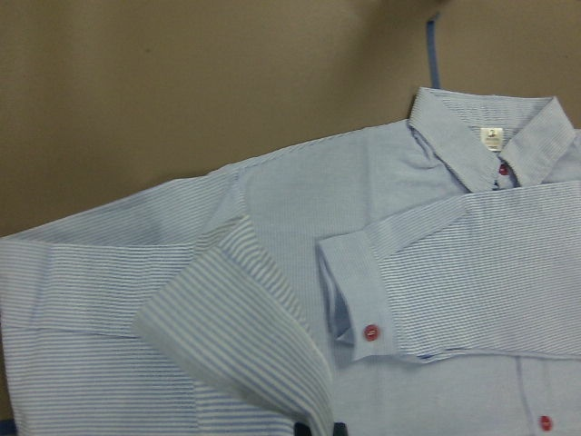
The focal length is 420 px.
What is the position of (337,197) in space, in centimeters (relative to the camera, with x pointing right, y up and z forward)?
(4.1, 2.0, 37.0)

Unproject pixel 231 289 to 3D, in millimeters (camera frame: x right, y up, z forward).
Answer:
(-32, -38, 232)

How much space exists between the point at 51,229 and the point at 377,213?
260mm

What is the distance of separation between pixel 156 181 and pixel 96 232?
5.9cm

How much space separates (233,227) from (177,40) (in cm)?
17.9

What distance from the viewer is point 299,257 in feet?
1.146

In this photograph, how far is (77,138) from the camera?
1.061 ft

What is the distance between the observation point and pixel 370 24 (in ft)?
1.383

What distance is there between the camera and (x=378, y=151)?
0.391 metres

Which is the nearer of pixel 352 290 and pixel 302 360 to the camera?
pixel 302 360

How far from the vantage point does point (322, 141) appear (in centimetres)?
37.8

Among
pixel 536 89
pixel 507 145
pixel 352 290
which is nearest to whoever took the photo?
pixel 352 290

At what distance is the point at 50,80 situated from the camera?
1.073 ft

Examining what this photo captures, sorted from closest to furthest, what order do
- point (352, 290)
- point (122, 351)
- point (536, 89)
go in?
point (122, 351) < point (352, 290) < point (536, 89)

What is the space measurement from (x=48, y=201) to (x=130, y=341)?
0.119m

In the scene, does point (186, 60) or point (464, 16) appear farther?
point (464, 16)

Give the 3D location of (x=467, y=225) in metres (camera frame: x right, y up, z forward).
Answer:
(0.166, -0.005, 0.397)

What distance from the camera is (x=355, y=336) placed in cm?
34.5

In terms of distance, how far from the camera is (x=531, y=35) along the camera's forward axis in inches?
18.92

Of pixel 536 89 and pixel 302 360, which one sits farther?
pixel 536 89

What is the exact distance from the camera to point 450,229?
392 millimetres

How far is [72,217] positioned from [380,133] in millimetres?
272

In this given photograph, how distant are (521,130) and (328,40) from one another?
220 millimetres
